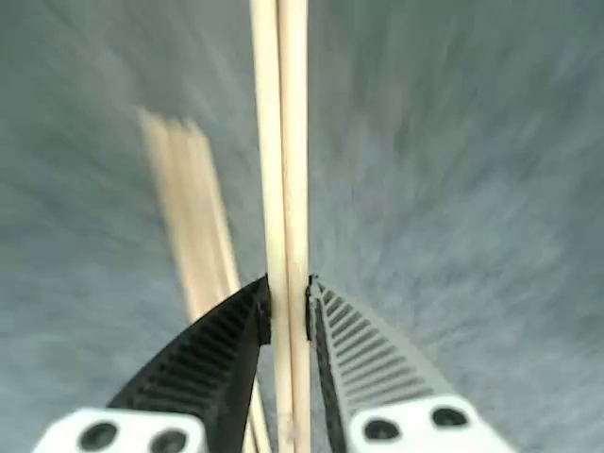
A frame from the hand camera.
Let me know the depth of point (478, 226). Round it. -> 18 cm
What depth does the camera see point (402, 66) at? Round it. -> 17 cm
Let me know the depth of point (221, 159). Round it. -> 19 cm
Out of point (576, 31) and point (581, 345), which is closer in? -> Point (576, 31)
Tell me how far into the scene point (144, 299) sits, measured from the camera. Round it. -> 21 cm
Estimate depth: point (426, 297). Round it. -> 19 cm
Q: distance between point (576, 31) and point (426, 297)? Round it. -> 12 cm
